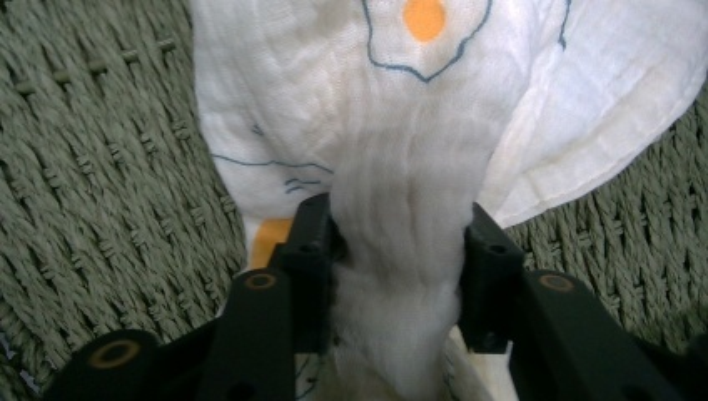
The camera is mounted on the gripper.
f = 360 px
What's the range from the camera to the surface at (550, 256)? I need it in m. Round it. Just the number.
0.13
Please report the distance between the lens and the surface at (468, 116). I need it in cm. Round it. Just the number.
8
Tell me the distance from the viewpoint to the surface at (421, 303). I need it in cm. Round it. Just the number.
8
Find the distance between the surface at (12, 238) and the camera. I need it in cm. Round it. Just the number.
12
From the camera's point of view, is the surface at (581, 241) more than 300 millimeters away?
no
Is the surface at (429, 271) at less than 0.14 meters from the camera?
yes
